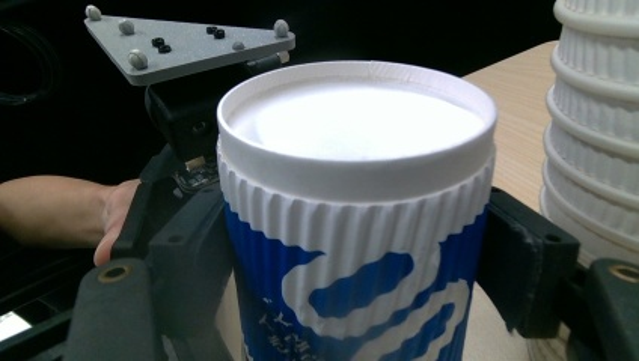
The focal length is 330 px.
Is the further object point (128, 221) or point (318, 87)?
point (128, 221)

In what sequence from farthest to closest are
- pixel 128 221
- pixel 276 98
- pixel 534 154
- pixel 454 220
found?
pixel 534 154 > pixel 128 221 > pixel 276 98 > pixel 454 220

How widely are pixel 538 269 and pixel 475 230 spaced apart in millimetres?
17

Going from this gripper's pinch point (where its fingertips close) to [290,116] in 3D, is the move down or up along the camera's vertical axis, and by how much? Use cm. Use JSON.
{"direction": "up", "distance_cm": 2.2}

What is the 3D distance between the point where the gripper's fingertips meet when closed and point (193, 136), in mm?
72

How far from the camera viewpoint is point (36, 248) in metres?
0.346

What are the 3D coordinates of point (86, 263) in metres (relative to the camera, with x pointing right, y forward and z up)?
(-0.248, 0.346, -0.090)

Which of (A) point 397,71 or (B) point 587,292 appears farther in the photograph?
(A) point 397,71

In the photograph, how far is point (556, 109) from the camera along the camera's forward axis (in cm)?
10.3

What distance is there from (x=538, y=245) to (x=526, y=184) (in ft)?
0.861

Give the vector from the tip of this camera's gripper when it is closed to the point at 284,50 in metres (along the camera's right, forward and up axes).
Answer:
(-0.024, 0.033, 0.064)

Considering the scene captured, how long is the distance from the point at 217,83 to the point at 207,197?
0.073 metres

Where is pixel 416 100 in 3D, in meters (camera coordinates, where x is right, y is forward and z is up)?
(0.025, 0.085, 0.021)

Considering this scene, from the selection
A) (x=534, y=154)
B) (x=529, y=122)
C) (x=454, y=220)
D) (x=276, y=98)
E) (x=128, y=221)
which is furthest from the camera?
(x=529, y=122)

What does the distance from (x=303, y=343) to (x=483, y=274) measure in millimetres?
50

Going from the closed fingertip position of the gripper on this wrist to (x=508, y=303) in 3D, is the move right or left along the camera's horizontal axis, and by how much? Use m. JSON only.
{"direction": "right", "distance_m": 0.036}

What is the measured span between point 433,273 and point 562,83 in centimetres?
7.8

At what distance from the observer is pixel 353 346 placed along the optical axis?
2.62 inches

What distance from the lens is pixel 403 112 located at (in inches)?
3.15

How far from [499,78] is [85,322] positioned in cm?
53.6

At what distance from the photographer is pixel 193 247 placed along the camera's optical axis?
66 millimetres

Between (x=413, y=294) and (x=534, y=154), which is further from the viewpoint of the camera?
(x=534, y=154)

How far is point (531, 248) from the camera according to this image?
69 millimetres

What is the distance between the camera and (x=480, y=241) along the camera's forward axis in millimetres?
72

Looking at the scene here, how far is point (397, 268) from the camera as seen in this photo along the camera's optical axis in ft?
0.197

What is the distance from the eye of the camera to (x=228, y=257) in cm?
8.0

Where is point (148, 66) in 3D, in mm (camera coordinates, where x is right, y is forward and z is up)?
(-62, 119, 41)
